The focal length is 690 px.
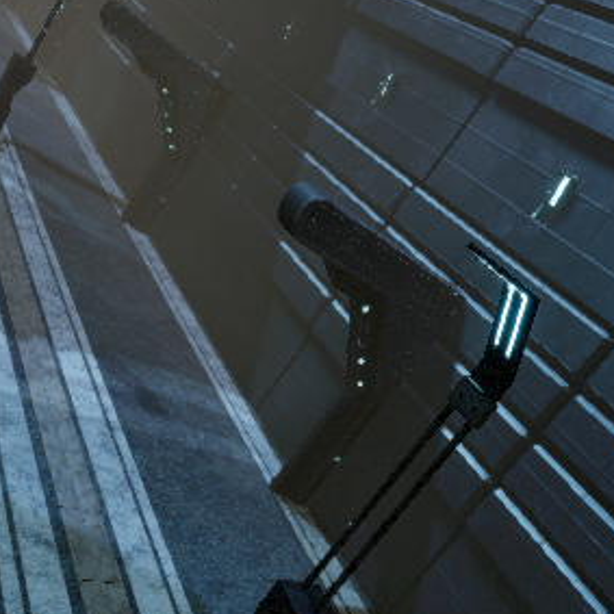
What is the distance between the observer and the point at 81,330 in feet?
46.2

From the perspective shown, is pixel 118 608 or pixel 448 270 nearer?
pixel 118 608

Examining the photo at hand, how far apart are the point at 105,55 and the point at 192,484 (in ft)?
79.8

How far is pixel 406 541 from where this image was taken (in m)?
11.1

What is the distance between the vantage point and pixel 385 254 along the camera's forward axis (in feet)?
35.6

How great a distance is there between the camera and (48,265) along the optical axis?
15.9m

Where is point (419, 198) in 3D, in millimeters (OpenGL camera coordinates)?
(2282, 2045, -13926)

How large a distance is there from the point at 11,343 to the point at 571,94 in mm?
10149

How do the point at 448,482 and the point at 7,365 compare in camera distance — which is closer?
the point at 448,482

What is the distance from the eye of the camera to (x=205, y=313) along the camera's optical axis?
18725 mm

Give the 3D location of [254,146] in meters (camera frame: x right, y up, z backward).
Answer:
(-1.17, 4.01, -19.61)

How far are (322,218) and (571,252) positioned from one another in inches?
162

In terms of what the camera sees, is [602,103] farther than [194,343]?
No

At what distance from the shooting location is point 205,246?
20045 millimetres

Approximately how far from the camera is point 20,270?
48.7 feet

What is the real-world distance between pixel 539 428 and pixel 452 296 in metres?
2.85

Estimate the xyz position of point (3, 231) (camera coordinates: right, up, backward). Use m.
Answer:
(-6.05, 1.36, -16.07)

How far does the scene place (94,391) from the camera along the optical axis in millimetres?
12280

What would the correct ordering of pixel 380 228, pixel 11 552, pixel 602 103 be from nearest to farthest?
1. pixel 11 552
2. pixel 602 103
3. pixel 380 228

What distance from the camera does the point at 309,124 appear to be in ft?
59.1

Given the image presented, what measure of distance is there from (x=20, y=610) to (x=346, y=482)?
647 cm

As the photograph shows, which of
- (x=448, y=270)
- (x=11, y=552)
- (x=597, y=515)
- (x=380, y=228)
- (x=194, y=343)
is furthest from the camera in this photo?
(x=194, y=343)

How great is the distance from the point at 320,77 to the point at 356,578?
12.7 metres
